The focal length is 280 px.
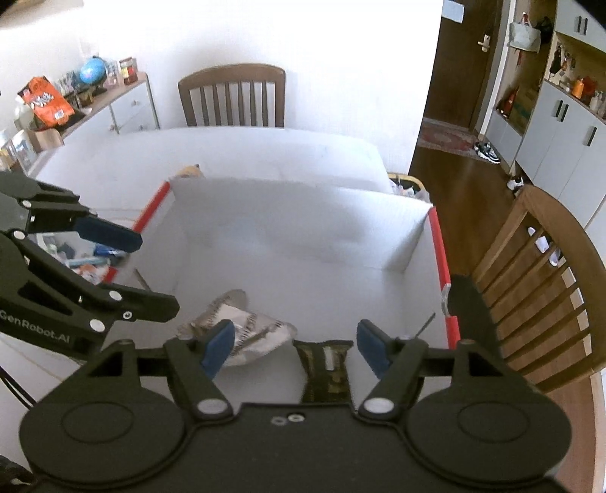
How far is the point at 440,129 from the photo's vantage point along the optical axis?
90.13 inches

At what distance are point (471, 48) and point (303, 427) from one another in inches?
121.47

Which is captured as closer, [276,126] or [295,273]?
[295,273]

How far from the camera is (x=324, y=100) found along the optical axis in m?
1.083

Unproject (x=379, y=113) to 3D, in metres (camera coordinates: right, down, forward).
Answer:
(0.364, -0.643, 1.094)

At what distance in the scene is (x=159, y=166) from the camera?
493 mm

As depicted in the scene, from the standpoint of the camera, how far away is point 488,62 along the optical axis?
1736mm

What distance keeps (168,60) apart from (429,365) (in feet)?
4.718

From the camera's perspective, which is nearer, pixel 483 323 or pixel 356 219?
pixel 356 219

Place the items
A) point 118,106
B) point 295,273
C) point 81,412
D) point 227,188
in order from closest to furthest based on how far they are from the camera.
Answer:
point 81,412
point 227,188
point 295,273
point 118,106

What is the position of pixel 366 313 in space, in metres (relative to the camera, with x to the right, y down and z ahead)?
(0.076, 0.059, 0.297)

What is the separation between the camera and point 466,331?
60.1cm

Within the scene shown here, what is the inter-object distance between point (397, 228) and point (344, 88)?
1.024 meters

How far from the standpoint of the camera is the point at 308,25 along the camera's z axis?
0.822 meters

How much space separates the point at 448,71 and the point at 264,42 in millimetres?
2103

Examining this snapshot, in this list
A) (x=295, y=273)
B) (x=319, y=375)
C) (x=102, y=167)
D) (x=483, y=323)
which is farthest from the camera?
(x=483, y=323)

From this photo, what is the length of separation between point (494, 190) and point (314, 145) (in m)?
1.983

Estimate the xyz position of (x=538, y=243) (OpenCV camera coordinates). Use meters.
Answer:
(1.613, -0.102, 1.366)

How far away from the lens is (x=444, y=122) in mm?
2388

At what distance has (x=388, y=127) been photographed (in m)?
1.144

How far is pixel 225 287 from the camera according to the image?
317 millimetres

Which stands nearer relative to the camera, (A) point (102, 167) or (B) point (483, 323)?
(A) point (102, 167)

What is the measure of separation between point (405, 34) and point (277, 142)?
0.837 metres
